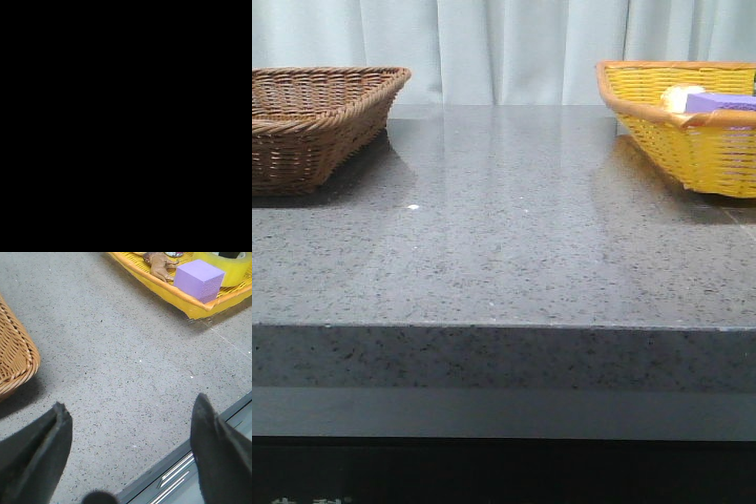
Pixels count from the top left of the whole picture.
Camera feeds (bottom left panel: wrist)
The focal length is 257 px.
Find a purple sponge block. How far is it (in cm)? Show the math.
Pixel: (199, 279)
Opposite edges: (177, 268), (219, 289)
Size in pixels = sqrt((219 - 177)**2 + (289 - 268)**2) = 47 px
Real size ~ 8.3 cm
Distance = focal length * real size / size in pixels = 257 * 8.3 / 47 = 45.4 cm
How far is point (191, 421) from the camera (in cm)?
11.5
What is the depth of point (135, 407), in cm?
34.0
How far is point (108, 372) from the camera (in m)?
0.374
